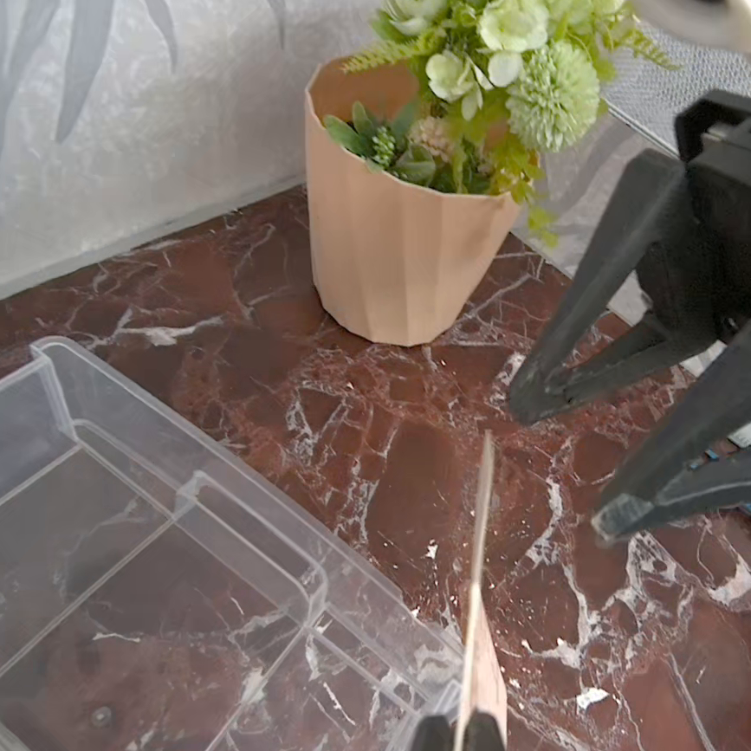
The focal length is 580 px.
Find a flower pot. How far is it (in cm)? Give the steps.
Location: (407, 245)
Edge pixels: (309, 206), (508, 196)
Apparent size = sqrt((508 - 309)^2 + (206 - 196)^2) = 199 px
Real size: about 17.1 cm
Distance from the camera = focal length * real size / apparent size = 580 * 17.1 / 199 = 49.8 cm
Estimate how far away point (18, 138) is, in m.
0.463
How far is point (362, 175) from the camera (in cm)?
43.3
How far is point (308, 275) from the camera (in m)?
0.610
